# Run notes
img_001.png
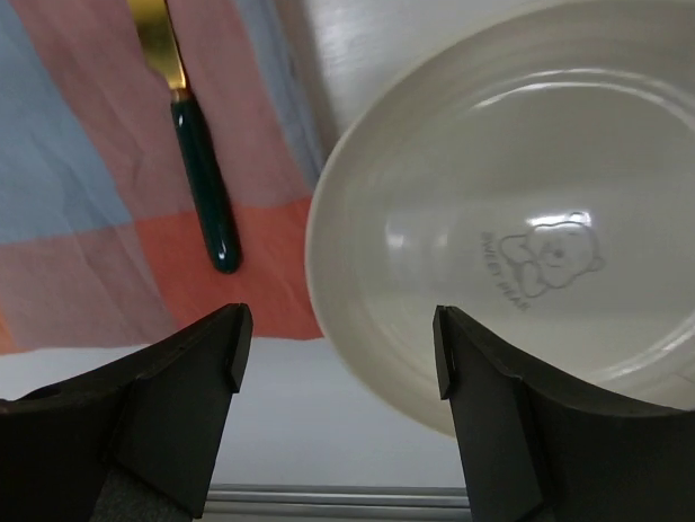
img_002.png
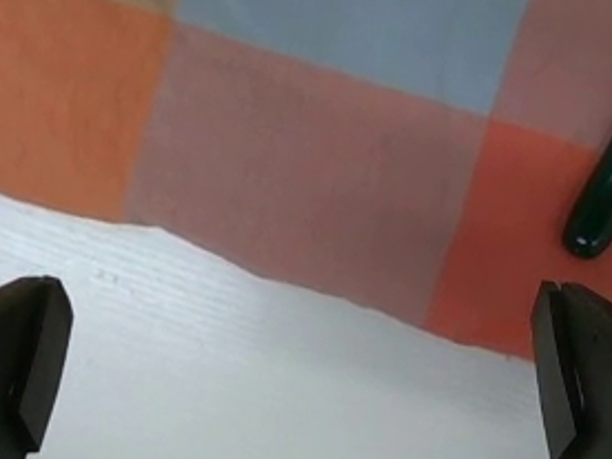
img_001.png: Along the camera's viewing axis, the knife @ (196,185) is 19.4 centimeters out.
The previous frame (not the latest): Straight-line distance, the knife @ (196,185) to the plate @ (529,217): 14.3 centimeters.
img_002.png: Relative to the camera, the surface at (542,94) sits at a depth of 26.3 centimeters.
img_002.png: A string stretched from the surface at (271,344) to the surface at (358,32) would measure 11.1 centimeters.
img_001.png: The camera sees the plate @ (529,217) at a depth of 18.2 centimeters.
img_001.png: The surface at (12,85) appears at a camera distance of 19.1 centimeters.
